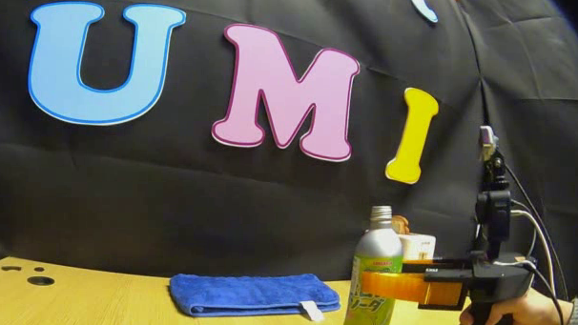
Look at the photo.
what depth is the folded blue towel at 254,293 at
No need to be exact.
Approximately 51 cm.
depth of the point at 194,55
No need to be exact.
Approximately 59 cm.
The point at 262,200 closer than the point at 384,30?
Yes.
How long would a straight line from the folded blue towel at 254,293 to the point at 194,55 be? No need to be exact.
Approximately 55 cm.
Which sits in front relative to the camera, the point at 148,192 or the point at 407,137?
The point at 148,192.
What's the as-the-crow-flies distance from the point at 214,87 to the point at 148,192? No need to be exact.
Approximately 29 cm.
